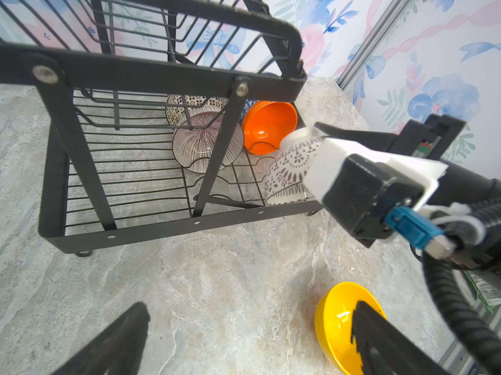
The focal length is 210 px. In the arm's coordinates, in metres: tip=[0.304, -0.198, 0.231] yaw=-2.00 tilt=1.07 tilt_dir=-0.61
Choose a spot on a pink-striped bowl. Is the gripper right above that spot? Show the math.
Pink-striped bowl: pixel (205, 143)
Where the gripper would land: (193, 330)
Offset right in the image ≈ -0.022 m (measured parallel to the ground, though from here the point appears right of the landing spot)
Offset up in the image ≈ 0.266 m
Image right, in the arm's axes = (cos(yaw), sin(yaw)) = (cos(-2.00), sin(-2.00)) = (-0.416, -0.909)
Image up, in the arm's axes = (-sin(yaw), cos(yaw)) = (0.909, -0.416)
Move = offset right · image right + offset up · image up = -0.022 · (-0.416, -0.909) + 0.266 · (0.909, -0.416) = (0.251, -0.091) m
Target = tip + move = (0.304, -0.198) + (0.251, -0.091) = (0.555, -0.289) m
Distance to move = √(0.251² + (-0.091)²) = 0.267 m
Lined up (within 0.02 m)? 0.267 ≥ 0.02, so no
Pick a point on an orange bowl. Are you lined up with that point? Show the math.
Orange bowl: pixel (267, 127)
Where the gripper would land: (193, 330)
Offset right in the image ≈ 0.092 m
Offset up in the image ≈ 0.324 m
Image right, in the arm's axes = (cos(yaw), sin(yaw)) = (cos(-2.00), sin(-2.00)) = (-0.416, -0.909)
Image up, in the arm's axes = (-sin(yaw), cos(yaw)) = (0.909, -0.416)
Move = offset right · image right + offset up · image up = 0.092 · (-0.416, -0.909) + 0.324 · (0.909, -0.416) = (0.256, -0.218) m
Target = tip + move = (0.304, -0.198) + (0.256, -0.218) = (0.560, -0.416) m
Distance to move = √(0.256² + (-0.218)²) = 0.336 m
Lined up (within 0.02 m)? 0.336 ≥ 0.02, so no
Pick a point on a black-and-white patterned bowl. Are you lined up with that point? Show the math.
Black-and-white patterned bowl: pixel (290, 169)
Where the gripper would land: (193, 330)
Offset right in the image ≈ 0.051 m
Offset up in the image ≈ 0.115 m
Image right, in the arm's axes = (cos(yaw), sin(yaw)) = (cos(-2.00), sin(-2.00)) = (-0.416, -0.909)
Image up, in the arm's axes = (-sin(yaw), cos(yaw)) = (0.909, -0.416)
Move = offset right · image right + offset up · image up = 0.051 · (-0.416, -0.909) + 0.115 · (0.909, -0.416) = (0.083, -0.094) m
Target = tip + move = (0.304, -0.198) + (0.083, -0.094) = (0.387, -0.292) m
Distance to move = √(0.083² + (-0.094)²) = 0.125 m
Lined up (within 0.02 m)? 0.125 ≥ 0.02, so no
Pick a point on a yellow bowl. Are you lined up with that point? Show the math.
Yellow bowl: pixel (334, 321)
Where the gripper would land: (193, 330)
Offset right in the image ≈ 0.204 m
Offset up in the image ≈ 0.011 m
Image right, in the arm's axes = (cos(yaw), sin(yaw)) = (cos(-2.00), sin(-2.00)) = (-0.416, -0.909)
Image up, in the arm's axes = (-sin(yaw), cos(yaw)) = (0.909, -0.416)
Move = offset right · image right + offset up · image up = 0.204 · (-0.416, -0.909) + 0.011 · (0.909, -0.416) = (-0.075, -0.190) m
Target = tip + move = (0.304, -0.198) + (-0.075, -0.190) = (0.229, -0.388) m
Distance to move = √((-0.075)² + (-0.190)²) = 0.204 m
Lined up (within 0.02 m)? 0.204 ≥ 0.02, so no
